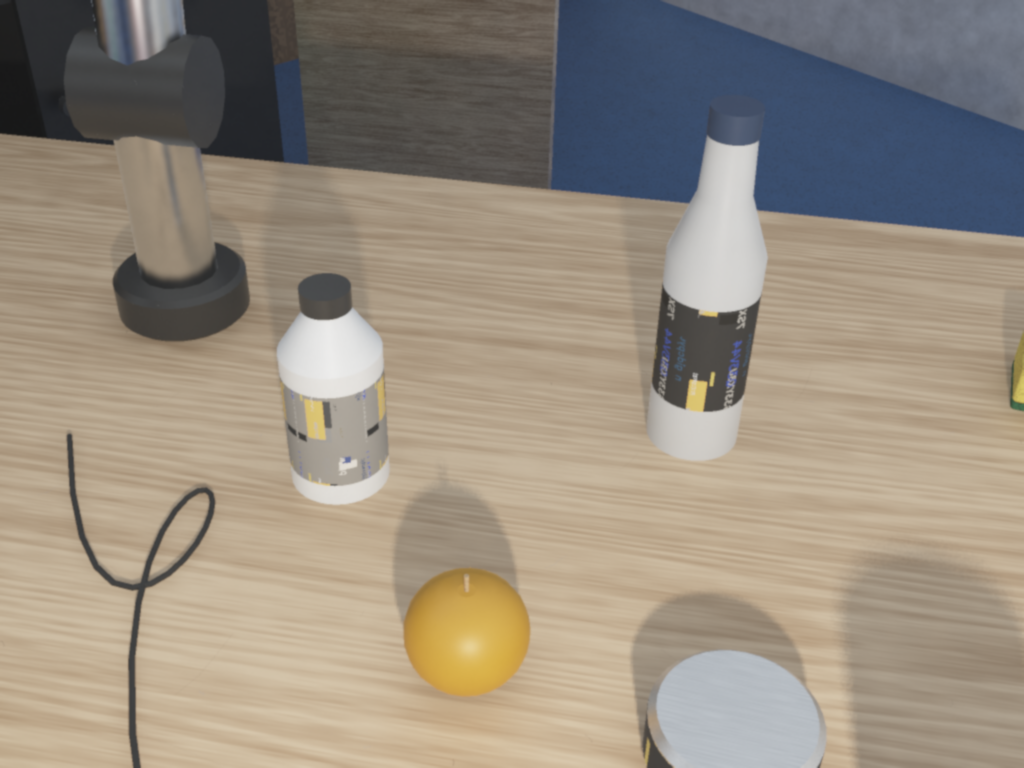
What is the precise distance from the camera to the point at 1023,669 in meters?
0.632

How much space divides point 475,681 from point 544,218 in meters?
0.528

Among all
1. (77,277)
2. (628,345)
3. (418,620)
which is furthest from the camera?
(77,277)

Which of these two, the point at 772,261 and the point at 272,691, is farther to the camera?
the point at 772,261

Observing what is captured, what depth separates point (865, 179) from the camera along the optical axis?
9.142 ft

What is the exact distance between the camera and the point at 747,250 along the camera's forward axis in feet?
2.234

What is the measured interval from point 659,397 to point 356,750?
29.7 centimetres

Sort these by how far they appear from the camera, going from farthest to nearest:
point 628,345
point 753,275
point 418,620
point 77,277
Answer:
point 77,277 > point 628,345 > point 753,275 > point 418,620

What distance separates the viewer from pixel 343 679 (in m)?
0.618

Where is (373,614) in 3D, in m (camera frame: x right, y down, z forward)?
(-0.077, 0.128, 0.654)

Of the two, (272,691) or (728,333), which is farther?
(728,333)

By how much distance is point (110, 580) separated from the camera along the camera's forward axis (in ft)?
2.185

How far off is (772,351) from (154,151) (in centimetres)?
45.6

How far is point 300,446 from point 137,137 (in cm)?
24.7

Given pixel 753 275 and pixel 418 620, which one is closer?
pixel 418 620

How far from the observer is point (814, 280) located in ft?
3.104

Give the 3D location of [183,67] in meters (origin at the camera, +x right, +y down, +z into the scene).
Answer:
(-0.209, -0.201, 0.751)

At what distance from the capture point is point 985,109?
10.113ft

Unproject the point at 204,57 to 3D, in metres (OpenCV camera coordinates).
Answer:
(-0.203, -0.216, 0.780)

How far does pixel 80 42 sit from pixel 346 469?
0.331 metres

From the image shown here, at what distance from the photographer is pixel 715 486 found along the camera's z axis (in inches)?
29.33

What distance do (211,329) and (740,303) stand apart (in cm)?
39.0

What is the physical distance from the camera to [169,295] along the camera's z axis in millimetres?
846
